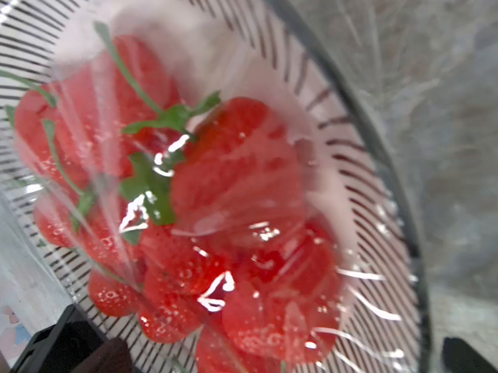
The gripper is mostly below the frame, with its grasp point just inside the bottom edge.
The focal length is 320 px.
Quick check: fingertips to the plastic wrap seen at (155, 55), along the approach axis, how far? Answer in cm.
Roughly 5.3 centimeters ahead of the tips.

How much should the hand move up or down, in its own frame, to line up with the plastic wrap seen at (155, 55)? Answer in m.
Go 0.071 meters up.

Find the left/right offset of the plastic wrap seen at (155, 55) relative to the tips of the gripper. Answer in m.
Best guess: 0.048 meters to the left.

